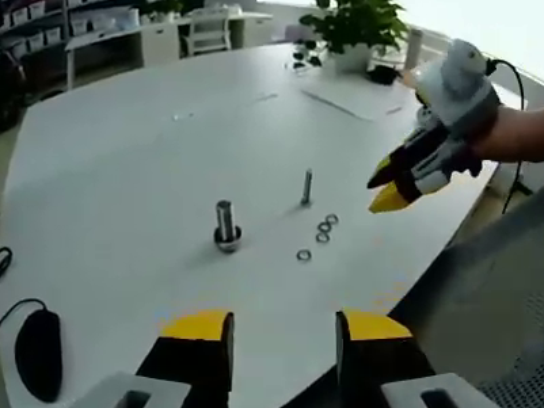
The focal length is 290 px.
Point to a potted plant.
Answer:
(356,22)

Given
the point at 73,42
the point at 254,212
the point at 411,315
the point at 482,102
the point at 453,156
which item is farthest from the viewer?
the point at 73,42

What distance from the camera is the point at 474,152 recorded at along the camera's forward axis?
0.22m

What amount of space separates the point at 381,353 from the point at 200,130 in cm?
58.9

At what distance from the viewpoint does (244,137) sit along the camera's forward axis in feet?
1.90

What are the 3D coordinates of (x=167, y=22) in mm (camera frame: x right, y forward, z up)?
(-1194, 2594, 2011)

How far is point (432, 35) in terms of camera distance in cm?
189.5

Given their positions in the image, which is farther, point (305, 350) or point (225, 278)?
point (225, 278)

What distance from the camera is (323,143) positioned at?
577 mm

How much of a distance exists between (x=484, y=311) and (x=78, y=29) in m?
5.82

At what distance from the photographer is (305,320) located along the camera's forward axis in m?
0.29

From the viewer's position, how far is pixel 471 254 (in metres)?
0.33

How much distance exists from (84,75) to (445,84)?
5.11 metres

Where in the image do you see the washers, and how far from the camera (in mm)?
(320, 237), 386 mm

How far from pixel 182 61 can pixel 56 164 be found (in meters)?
0.77

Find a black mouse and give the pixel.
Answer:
[38, 353]

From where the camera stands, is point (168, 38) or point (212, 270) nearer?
point (212, 270)

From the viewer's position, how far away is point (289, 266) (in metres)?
0.35

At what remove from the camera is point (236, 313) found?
0.981 feet

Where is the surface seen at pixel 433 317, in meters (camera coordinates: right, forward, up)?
(0.196, 0.293, -0.143)
